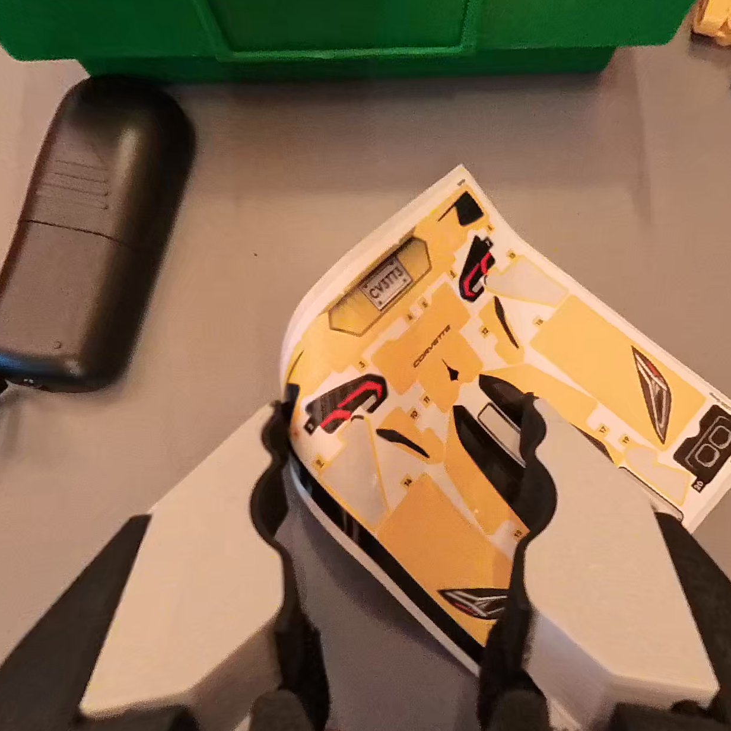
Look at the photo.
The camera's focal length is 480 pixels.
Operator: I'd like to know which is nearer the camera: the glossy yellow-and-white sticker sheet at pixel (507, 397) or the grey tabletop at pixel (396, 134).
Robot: The glossy yellow-and-white sticker sheet is closest.
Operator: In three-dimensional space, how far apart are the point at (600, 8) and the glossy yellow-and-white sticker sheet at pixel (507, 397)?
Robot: roughly 0.113 metres
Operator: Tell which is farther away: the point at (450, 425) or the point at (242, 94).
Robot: The point at (242, 94) sits farther back.
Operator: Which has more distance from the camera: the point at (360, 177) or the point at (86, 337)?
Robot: I'd go with the point at (360, 177).
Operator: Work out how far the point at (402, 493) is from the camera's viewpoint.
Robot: 0.136 metres or so.
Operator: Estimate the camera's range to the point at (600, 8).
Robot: It's 0.151 metres away.
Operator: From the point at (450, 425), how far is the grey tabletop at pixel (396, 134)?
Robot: Approximately 0.110 metres.
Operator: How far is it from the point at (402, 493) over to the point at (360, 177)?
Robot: The distance is about 0.114 metres.
